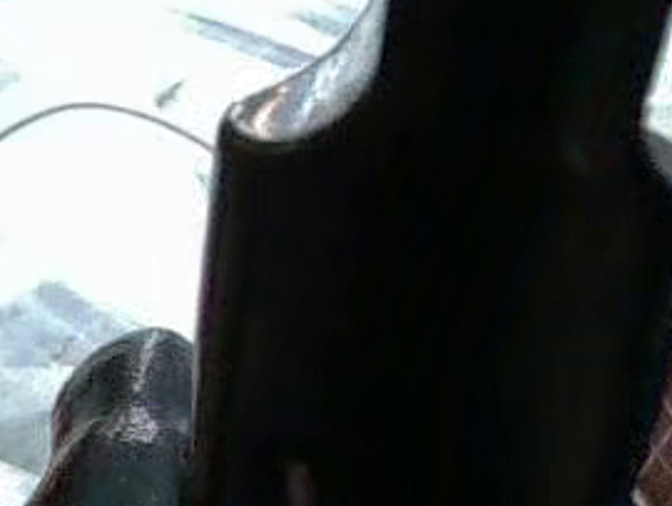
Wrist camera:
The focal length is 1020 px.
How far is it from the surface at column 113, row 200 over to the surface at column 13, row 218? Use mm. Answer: 130
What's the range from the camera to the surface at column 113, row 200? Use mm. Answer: 1265
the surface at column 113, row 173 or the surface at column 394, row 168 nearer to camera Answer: surface at column 394, row 168
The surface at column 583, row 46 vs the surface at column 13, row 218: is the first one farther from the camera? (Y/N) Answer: N.
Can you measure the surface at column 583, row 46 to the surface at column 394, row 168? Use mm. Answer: 12
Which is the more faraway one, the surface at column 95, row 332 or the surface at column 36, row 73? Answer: surface at column 36, row 73
